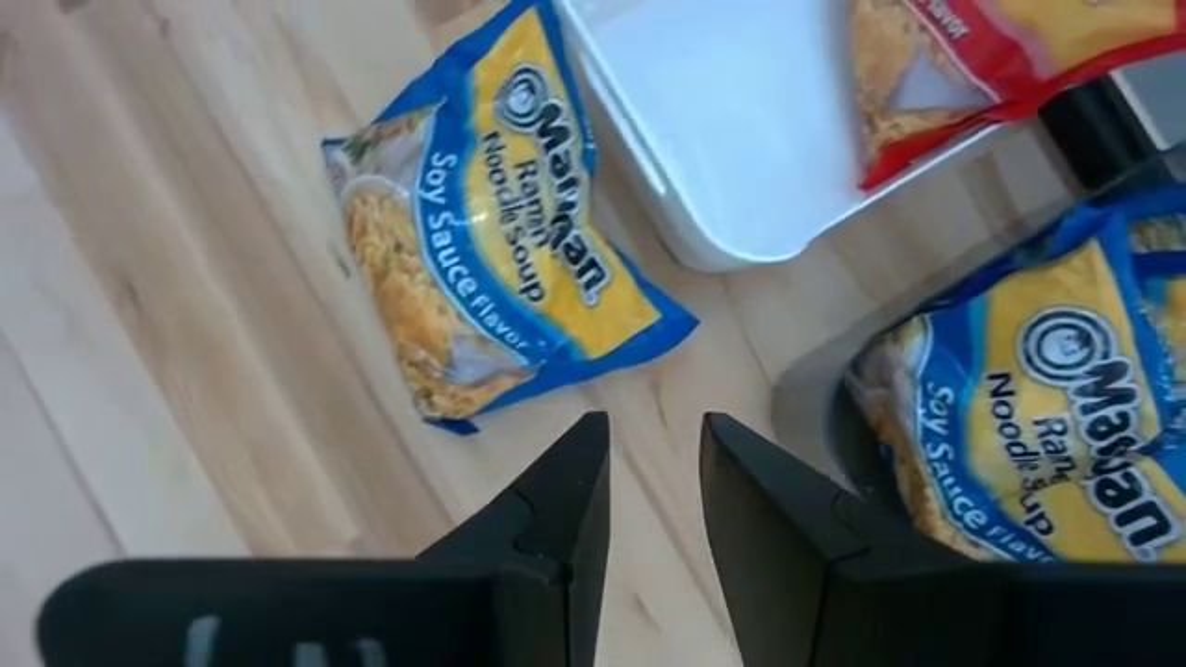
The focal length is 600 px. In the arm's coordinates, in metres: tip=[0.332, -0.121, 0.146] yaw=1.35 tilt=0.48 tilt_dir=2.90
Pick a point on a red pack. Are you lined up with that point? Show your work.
Red pack: pixel (964, 56)
Where the gripper would land: (617, 422)
Offset right in the picture ~ 0.120 m
Offset up in the picture ~ 0.131 m
Picture right, in the arm's axes = (cos(yaw), sin(yaw)) = (cos(1.35), sin(1.35)) = (0.219, 0.976)
Picture up, in the arm's axes = (-sin(yaw), cos(yaw)) = (-0.976, 0.219)
Move = offset right * picture right + offset up * picture up = 0.120 * (0.219, 0.976) + 0.131 * (-0.976, 0.219) = (-0.102, 0.146) m
Goal = tip + move = (0.332, -0.121) + (-0.102, 0.146) = (0.230, 0.025) m
Distance to move = sqrt((-0.102)**2 + 0.146**2) = 0.178 m
Lined up (within 0.02 m)? 0.178 >= 0.02, so no
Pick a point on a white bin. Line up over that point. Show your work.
White bin: pixel (740, 132)
Where the gripper would land: (617, 422)
Offset right in the picture ~ 0.055 m
Offset up in the picture ~ 0.130 m
Picture right, in the arm's axes = (cos(yaw), sin(yaw)) = (cos(1.35), sin(1.35)) = (0.219, 0.976)
Picture up, in the arm's axes = (-sin(yaw), cos(yaw)) = (-0.976, 0.219)
Move = offset right * picture right + offset up * picture up = 0.055 * (0.219, 0.976) + 0.130 * (-0.976, 0.219) = (-0.115, 0.082) m
Goal = tip + move = (0.332, -0.121) + (-0.115, 0.082) = (0.217, -0.039) m
Distance to move = sqrt((-0.115)**2 + 0.082**2) = 0.141 m
Lined up to begin with (within 0.02 m)? 0.141 >= 0.02, so no
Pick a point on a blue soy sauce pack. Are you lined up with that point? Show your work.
Blue soy sauce pack: pixel (488, 232)
Where the gripper would land: (617, 422)
Offset right in the picture ~ -0.049 m
Offset up in the picture ~ 0.068 m
Picture right, in the arm's axes = (cos(yaw), sin(yaw)) = (cos(1.35), sin(1.35)) = (0.219, 0.976)
Picture up, in the arm's axes = (-sin(yaw), cos(yaw)) = (-0.976, 0.219)
Move = offset right * picture right + offset up * picture up = -0.049 * (0.219, 0.976) + 0.068 * (-0.976, 0.219) = (-0.077, -0.033) m
Goal = tip + move = (0.332, -0.121) + (-0.077, -0.033) = (0.255, -0.154) m
Distance to move = sqrt((-0.077)**2 + (-0.033)**2) = 0.084 m
Lined up (within 0.02 m)? 0.084 >= 0.02, so no
